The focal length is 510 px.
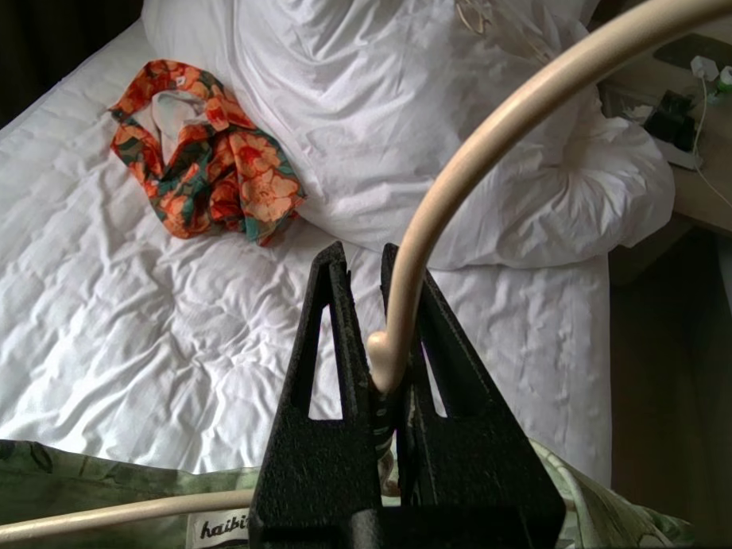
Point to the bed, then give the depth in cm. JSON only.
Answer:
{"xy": [56, 310], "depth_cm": 70.9}

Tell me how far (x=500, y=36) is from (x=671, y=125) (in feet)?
2.891

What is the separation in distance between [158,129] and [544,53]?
28.54 inches

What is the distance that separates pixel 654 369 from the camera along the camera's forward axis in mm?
1749

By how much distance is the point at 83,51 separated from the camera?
171.4 centimetres

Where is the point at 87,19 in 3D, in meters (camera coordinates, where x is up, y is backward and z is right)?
(0.871, -1.676, -0.952)

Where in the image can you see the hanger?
(453,175)

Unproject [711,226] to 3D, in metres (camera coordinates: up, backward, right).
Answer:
(0.122, -1.373, 0.883)

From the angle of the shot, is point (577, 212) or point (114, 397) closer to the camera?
point (114, 397)

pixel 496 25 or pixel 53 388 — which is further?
pixel 496 25

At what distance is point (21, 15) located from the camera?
1.472 meters

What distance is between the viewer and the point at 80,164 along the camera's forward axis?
87.0cm

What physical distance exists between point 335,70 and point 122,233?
1.429 feet

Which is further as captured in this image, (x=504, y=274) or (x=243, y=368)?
(x=504, y=274)

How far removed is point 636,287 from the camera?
1.921m

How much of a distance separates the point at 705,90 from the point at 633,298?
2.357 ft

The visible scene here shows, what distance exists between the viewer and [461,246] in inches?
35.00

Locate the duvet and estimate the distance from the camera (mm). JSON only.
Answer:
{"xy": [413, 111], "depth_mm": 797}

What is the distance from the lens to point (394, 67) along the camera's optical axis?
2.588 feet

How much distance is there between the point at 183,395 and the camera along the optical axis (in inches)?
26.98
